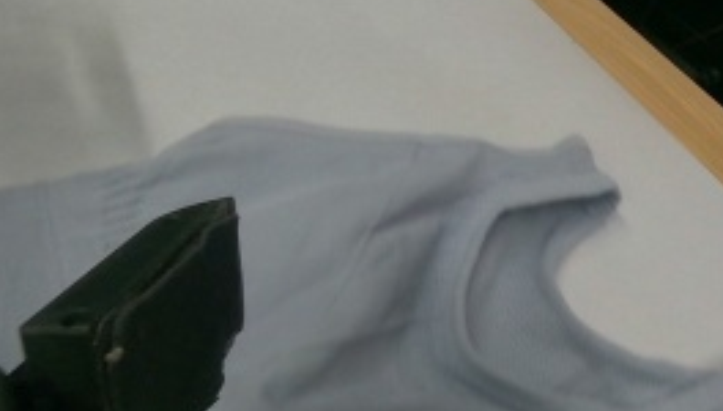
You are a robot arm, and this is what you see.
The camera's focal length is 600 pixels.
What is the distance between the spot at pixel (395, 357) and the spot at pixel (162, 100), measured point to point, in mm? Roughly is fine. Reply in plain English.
208 mm or so.

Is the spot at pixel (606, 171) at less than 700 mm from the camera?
yes

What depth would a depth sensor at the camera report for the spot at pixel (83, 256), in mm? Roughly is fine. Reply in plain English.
I'd estimate 248 mm.

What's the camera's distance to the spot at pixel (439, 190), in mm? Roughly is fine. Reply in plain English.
The spot at pixel (439, 190) sits about 263 mm away.

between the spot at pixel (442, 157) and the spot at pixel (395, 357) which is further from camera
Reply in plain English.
The spot at pixel (442, 157) is deeper.

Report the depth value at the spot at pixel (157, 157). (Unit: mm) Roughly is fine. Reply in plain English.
The spot at pixel (157, 157) sits about 272 mm away.

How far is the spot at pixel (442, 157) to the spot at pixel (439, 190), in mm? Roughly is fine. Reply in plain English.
~23 mm

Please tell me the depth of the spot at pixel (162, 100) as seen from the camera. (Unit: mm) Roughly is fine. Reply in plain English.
Close to 344 mm.

